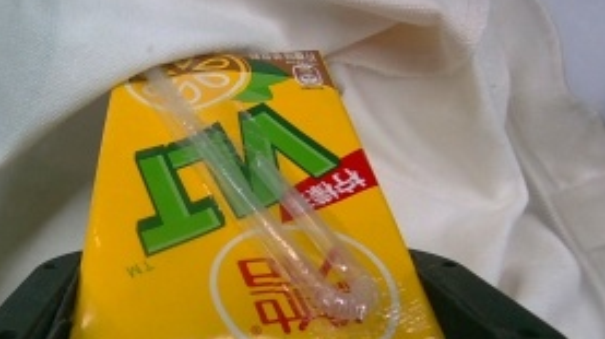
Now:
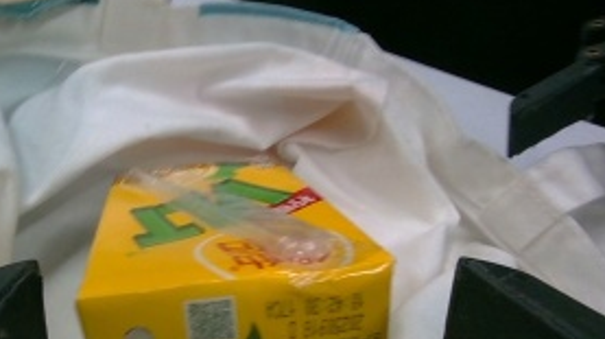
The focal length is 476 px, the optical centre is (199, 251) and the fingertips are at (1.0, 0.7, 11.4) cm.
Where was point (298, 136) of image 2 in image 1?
[348, 54]
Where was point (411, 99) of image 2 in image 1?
[512, 17]
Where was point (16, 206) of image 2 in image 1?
out of view
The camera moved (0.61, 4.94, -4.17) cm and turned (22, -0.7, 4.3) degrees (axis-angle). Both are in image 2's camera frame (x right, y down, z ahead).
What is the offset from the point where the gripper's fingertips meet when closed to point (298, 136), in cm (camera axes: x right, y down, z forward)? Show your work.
Match in image 1: (348, 54)
Lens distortion: small
Without the rotation = (348, 54) rotated by (-22, 0.7, -4.3) degrees = (335, 237)
Disparity in y = 237 - 136 = 101 px
Pixels from centre = 237 - 251 = -14 px
Depth = (focal length × move down - pixels from centre × move ahead) / disparity = (476 × 4.94 - (-14) × (-4.17)) / 101 = (2351.44 - 58.38) / 101 = 2293.06 / 101 = 22.7 cm
Right of the camera = (x - centre x) × depth / focal length = (298 - 199) × 22.7 / 476 = 4.7 cm
Down from the camera = (y - centre y) × depth / focal length = (136 - 251) × 22.7 / 476 = -5.5 cm
Offset = (right, down, depth) - fingertips = (4.7, -5.5, 22.7) - (1.0, 0.7, 11.4) = (3.7, -6.2, 11.3) cm
Between the fingers? no
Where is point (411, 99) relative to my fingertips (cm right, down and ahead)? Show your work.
Match in image 1: (512, 17)
Lens distortion: small
Without the rotation = (512, 17) rotated by (-22, 0.7, -4.3) degrees = (476, 195)
Disparity in y = 195 - 99 = 96 px
Pixels from centre = 195 - 251 = -56 px
Depth = (focal length × move down - pixels from centre × move ahead) / disparity = (476 × 4.94 - (-56) × (-4.17)) / 96 = (2351.44 - 233.52) / 96 = 2117.92 / 96 = 22.1 cm
Right of the camera = (x - centre x) × depth / focal length = (411 - 199) × 22.1 / 476 = 9.8 cm
Down from the camera = (y - centre y) × depth / focal length = (99 - 251) × 22.1 / 476 = -7.1 cm
Offset = (right, down, depth) - fingertips = (9.8, -7.1, 22.1) - (1.0, 0.7, 11.4) = (8.8, -7.8, 10.7) cm
Between the fingers? no
